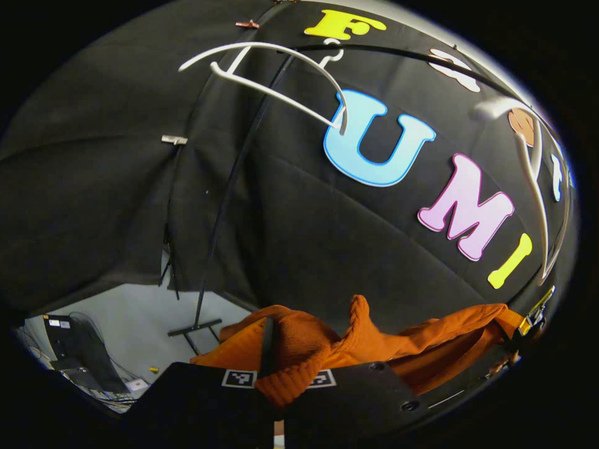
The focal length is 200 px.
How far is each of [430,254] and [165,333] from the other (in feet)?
4.178

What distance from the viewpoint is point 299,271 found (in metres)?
0.813

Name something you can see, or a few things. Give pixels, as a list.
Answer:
- orange knitted garment (377, 350)
- black rail (396, 52)

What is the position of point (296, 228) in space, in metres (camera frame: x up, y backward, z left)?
(-0.017, -0.732, 0.010)

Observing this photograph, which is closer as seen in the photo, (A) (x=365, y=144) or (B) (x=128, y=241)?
(A) (x=365, y=144)

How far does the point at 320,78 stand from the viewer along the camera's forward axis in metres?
0.485

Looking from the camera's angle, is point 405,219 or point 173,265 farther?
point 173,265

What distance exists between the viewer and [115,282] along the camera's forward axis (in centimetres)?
71.4

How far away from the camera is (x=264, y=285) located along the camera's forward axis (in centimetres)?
95.4

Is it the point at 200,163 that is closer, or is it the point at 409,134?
the point at 409,134

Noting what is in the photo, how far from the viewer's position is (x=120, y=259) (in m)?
0.688

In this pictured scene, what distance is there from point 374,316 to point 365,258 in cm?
34.2

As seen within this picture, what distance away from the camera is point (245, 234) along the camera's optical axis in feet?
2.829

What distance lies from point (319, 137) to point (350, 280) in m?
0.586

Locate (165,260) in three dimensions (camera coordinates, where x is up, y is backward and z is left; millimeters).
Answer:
(-253, -995, 805)

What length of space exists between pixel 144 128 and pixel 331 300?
3.548 feet

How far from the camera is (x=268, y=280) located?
92.3cm

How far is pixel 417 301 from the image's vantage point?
0.644 metres
